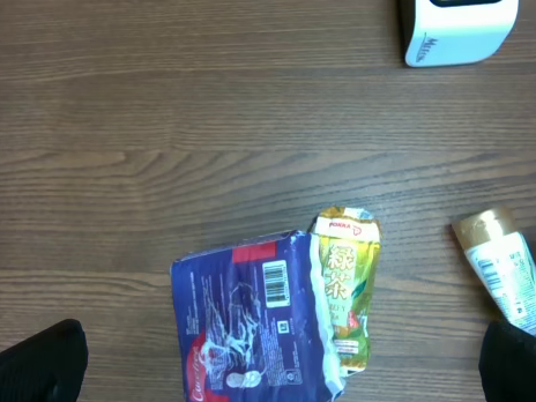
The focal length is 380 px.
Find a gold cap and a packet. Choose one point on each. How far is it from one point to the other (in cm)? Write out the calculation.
Gold cap: pixel (484, 226), depth ≈ 31.7 cm
Packet: pixel (345, 229), depth ≈ 32.6 cm
Gap across the image ≈ 11.6 cm
Depth gap = 32.6 - 31.7 = 0.9 cm
Straight-line distance = sqrt(gap across the image^2 + depth gap^2) = sqrt(11.6^2 + 0.9^2) = 11.6 cm
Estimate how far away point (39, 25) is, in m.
0.418
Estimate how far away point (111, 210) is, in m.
0.380
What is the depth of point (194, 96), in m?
0.394
